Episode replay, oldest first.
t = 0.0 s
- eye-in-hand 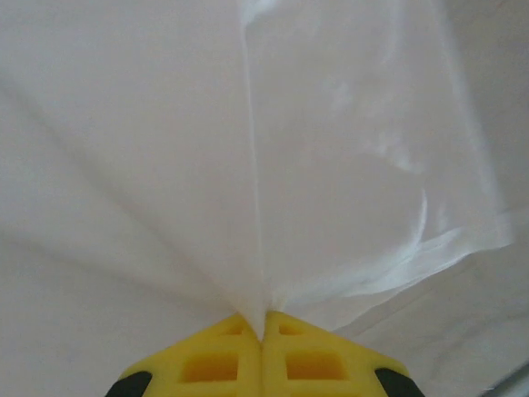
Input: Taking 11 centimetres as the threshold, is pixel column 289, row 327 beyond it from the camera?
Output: No
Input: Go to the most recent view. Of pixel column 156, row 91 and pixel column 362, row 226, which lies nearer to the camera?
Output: Pixel column 156, row 91
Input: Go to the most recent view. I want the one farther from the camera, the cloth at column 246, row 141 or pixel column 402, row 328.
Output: Pixel column 402, row 328
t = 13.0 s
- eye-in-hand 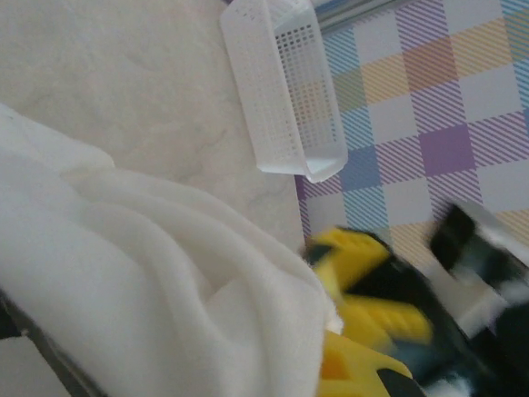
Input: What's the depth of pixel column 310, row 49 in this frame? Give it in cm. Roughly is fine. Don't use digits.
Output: Seventy-four centimetres
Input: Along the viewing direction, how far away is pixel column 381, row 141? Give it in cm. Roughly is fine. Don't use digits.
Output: Seventy-five centimetres
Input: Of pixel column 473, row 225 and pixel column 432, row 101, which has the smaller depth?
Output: Pixel column 473, row 225
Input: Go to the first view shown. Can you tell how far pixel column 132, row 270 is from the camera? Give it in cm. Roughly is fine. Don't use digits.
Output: Nineteen centimetres
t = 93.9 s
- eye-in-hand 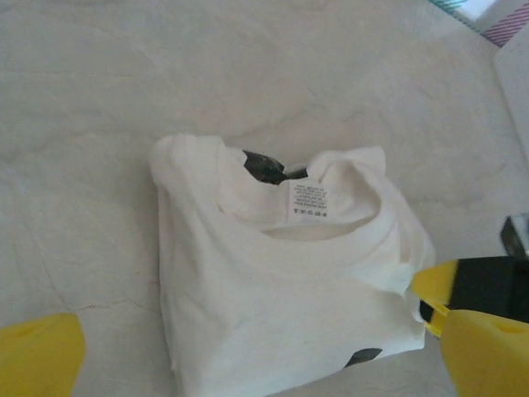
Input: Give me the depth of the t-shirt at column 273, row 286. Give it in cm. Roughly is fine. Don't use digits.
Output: Twenty-one centimetres
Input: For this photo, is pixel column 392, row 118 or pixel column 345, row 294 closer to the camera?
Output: Pixel column 345, row 294
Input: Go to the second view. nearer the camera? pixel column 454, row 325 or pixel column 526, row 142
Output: Pixel column 454, row 325
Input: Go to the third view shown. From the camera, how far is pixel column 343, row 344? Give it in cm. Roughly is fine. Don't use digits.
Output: Twenty-four centimetres
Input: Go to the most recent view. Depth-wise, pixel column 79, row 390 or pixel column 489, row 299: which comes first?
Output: Pixel column 79, row 390
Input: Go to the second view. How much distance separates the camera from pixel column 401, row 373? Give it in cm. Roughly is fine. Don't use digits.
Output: Six centimetres
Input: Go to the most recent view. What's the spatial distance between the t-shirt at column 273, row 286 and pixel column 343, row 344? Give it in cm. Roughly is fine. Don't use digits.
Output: Eight centimetres
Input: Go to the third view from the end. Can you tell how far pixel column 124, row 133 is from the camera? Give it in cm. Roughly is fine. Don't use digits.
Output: Nineteen centimetres
